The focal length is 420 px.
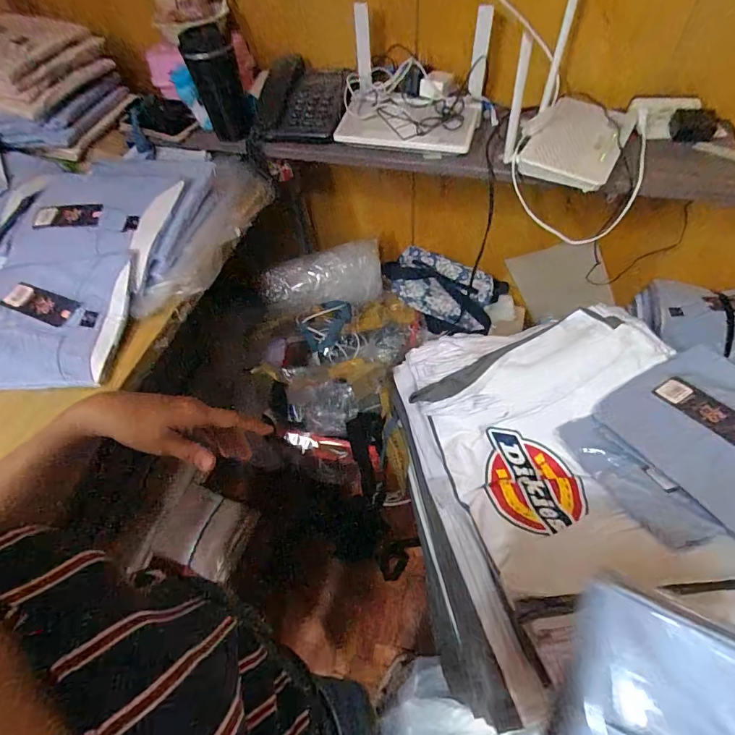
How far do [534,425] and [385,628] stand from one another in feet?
2.60

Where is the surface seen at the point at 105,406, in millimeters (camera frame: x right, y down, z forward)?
(-211, 31, 339)

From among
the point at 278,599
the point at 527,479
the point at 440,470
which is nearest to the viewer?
the point at 527,479

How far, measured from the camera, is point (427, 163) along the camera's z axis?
719 mm

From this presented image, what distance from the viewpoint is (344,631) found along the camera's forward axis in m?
1.15

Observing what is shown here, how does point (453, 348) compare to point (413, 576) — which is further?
point (413, 576)

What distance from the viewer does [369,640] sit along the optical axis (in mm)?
1121

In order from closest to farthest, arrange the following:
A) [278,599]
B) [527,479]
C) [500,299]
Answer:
1. [527,479]
2. [500,299]
3. [278,599]

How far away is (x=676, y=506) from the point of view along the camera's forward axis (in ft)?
1.72

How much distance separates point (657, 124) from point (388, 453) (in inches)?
29.01

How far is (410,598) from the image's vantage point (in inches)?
45.39

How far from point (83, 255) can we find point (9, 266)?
0.14 metres

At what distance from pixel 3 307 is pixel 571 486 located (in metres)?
0.88

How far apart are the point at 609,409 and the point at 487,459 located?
196 millimetres

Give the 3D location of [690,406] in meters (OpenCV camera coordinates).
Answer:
(0.449, 0.055, 0.586)

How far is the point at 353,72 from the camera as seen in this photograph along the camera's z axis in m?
0.76

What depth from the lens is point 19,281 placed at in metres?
0.64

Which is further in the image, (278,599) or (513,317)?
(278,599)

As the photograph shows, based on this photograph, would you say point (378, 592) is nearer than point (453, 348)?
No

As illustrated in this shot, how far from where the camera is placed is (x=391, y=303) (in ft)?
3.55

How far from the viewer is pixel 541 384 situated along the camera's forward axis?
26.63 inches

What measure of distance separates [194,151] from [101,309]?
419 millimetres

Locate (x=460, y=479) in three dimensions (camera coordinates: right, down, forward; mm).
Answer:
(147, 178, 669)
